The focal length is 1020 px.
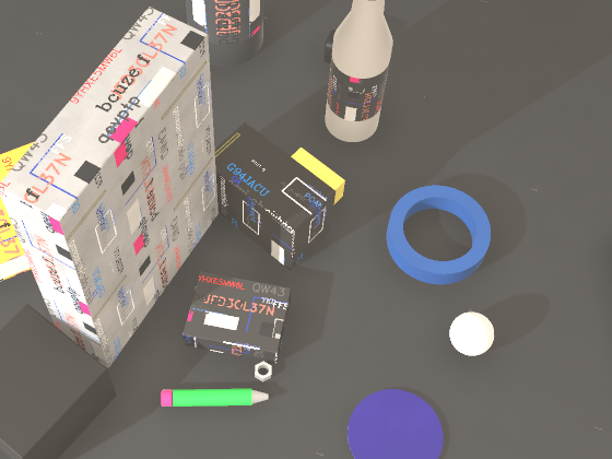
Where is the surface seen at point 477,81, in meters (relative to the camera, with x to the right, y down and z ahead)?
(0.197, -0.171, 1.187)

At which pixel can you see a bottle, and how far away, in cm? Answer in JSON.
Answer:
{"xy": [360, 60], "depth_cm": 101.5}

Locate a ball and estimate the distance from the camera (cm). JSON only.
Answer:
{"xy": [471, 333], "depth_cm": 98.7}

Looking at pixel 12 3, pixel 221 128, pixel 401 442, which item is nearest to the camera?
pixel 401 442

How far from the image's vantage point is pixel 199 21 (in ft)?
3.690

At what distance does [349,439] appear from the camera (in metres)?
0.967

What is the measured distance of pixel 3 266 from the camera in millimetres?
1017

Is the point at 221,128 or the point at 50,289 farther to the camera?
the point at 221,128

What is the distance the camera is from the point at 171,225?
3.166 ft

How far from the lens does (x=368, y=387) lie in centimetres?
99.8

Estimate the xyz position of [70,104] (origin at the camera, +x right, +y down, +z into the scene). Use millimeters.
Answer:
(-184, -98, 788)

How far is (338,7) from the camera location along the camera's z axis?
1233 mm

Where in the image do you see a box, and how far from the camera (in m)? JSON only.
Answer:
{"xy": [119, 185], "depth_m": 0.808}

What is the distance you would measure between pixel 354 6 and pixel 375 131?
200mm

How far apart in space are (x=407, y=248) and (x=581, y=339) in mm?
195

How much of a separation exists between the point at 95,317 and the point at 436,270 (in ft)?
1.148

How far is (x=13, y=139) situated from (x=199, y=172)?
10.81 inches

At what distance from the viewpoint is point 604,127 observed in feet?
3.815

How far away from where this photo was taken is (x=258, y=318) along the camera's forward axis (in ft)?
3.273

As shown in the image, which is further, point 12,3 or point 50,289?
point 12,3
